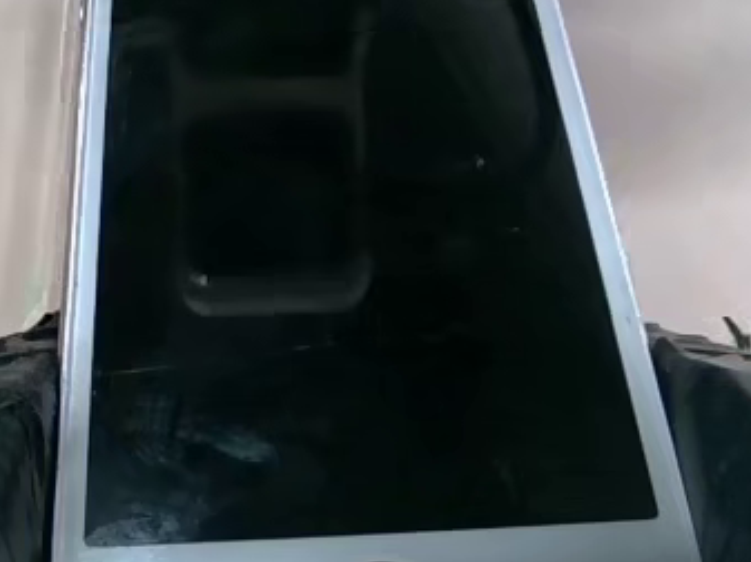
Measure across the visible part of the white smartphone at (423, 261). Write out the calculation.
Physical size ≈ 5.7 cm
Edge pixels: (70, 271), (620, 256)
Size in the image = √((620 - 70)² + (271 - 256)²) = 550 px
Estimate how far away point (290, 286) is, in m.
0.090
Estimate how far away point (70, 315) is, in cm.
8.7
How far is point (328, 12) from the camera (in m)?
0.107
